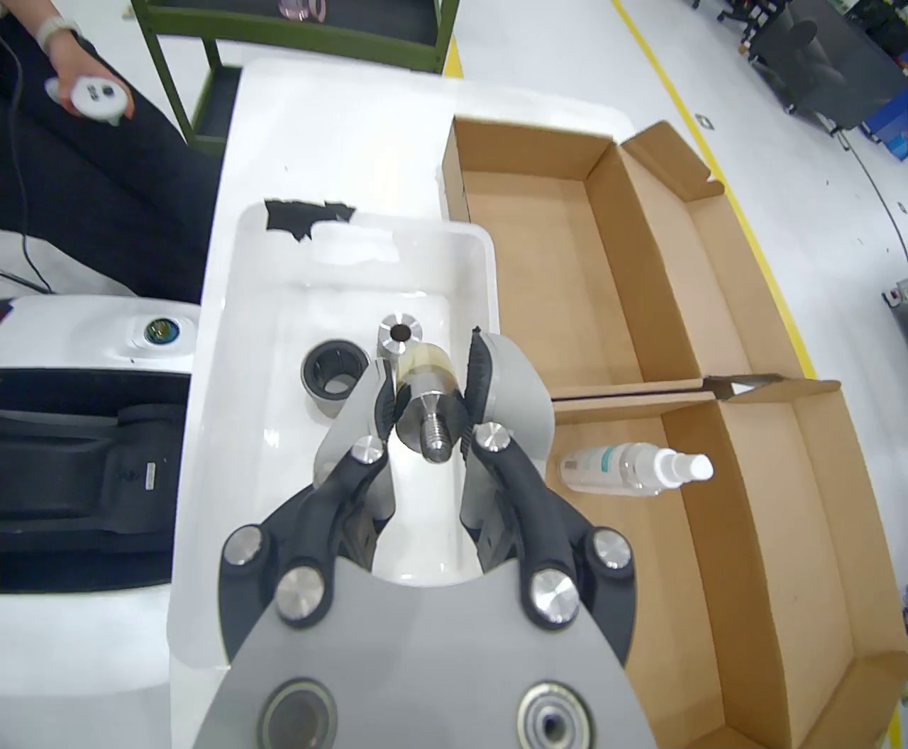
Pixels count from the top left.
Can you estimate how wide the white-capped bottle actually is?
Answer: In reality, the white-capped bottle is 3.8 centimeters wide.
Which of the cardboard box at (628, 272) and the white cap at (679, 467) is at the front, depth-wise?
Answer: When the cardboard box at (628, 272) and the white cap at (679, 467) are compared by distance to the camera, the closer is the white cap.
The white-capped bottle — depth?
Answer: Measured from the camera, the white-capped bottle is 23.3 centimeters away.
